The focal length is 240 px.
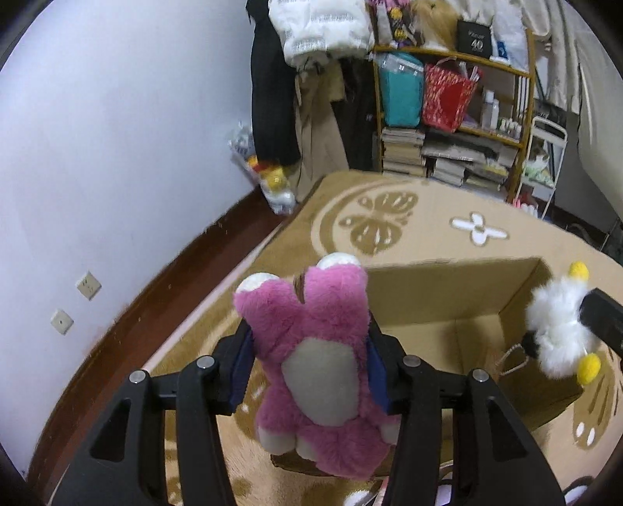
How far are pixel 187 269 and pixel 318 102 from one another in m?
0.941

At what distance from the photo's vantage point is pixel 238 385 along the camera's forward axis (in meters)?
0.074

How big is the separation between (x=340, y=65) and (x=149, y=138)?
842mm

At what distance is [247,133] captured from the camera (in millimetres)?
945

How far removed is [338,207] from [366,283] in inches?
14.85

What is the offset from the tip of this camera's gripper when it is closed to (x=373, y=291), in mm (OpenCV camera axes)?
(55, -3, 67)

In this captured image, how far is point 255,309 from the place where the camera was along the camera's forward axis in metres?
0.101

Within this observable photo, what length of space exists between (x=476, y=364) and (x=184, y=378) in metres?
0.273

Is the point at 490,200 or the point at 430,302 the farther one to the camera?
the point at 490,200

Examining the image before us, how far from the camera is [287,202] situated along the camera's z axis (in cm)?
115.5

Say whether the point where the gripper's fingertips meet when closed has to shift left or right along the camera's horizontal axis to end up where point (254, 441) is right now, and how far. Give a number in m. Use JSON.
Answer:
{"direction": "left", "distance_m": 0.057}

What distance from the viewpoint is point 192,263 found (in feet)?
3.399

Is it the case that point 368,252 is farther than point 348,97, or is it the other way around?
point 348,97

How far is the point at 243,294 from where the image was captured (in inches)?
4.09

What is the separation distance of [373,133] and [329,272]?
109.3cm

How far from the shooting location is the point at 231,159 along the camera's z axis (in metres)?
1.036

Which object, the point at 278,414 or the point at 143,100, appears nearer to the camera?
the point at 278,414

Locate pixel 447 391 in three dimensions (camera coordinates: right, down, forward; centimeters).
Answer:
(4.7, 4.7, 6.2)

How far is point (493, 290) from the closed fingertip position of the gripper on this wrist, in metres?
0.197

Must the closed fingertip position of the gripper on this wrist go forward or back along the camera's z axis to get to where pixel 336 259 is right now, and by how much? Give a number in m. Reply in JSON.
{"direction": "back", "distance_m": 0.030}

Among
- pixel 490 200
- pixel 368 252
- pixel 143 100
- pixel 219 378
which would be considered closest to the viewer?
pixel 219 378

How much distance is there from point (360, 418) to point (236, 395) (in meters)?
0.057

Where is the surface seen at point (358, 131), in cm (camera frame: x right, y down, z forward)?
(23.2, -57.5, 100.7)

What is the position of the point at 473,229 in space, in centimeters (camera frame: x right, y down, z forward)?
(28.2, -4.1, 33.9)

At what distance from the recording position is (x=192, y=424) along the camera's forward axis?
0.046m

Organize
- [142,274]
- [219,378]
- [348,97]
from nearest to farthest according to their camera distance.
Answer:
[219,378]
[142,274]
[348,97]

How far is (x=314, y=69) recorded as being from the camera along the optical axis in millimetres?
733
